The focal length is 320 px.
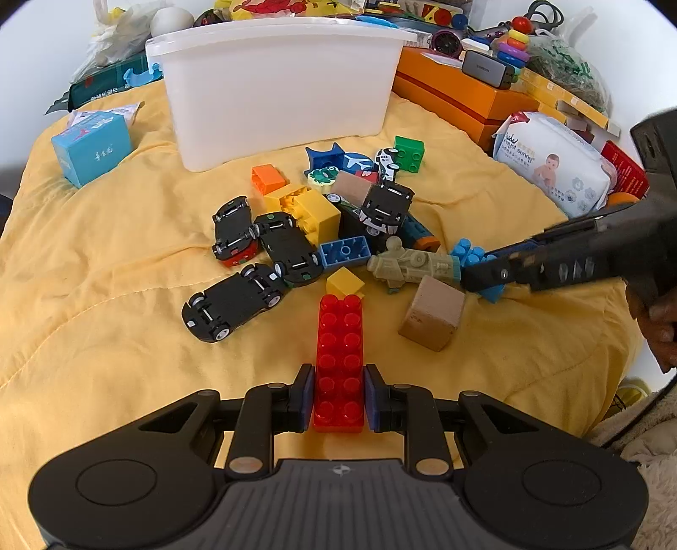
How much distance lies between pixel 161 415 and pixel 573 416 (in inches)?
8.79

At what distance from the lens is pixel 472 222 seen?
0.254m

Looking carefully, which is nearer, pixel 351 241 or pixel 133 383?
pixel 133 383

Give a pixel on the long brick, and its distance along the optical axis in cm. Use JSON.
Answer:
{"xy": [341, 360], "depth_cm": 14.4}

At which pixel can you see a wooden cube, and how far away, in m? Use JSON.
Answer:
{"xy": [434, 313], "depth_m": 0.166}

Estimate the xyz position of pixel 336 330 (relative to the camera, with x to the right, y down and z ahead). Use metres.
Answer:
(-0.001, 0.014, 0.154)

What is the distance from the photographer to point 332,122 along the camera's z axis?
0.968 ft

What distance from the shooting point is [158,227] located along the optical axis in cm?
21.2

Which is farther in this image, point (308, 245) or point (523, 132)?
point (523, 132)

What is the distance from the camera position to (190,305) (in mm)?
161

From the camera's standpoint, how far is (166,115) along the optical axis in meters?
0.328

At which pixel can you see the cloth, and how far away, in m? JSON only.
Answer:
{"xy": [106, 305], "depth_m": 0.167}

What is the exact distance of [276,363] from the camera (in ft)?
0.543

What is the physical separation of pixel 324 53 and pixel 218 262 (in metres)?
0.209

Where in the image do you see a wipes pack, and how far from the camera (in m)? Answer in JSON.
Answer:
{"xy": [554, 163], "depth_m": 0.287}

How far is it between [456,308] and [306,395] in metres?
0.105

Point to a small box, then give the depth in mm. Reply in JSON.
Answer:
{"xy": [91, 146], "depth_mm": 226}

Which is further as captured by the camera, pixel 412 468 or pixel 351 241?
pixel 351 241

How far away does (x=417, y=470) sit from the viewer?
5.9 cm

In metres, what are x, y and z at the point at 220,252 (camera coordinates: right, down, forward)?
(-0.077, -0.032, 0.195)

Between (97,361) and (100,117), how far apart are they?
0.305 metres

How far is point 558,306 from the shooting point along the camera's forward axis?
8.16 inches

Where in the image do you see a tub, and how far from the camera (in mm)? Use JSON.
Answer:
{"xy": [279, 85], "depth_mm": 231}
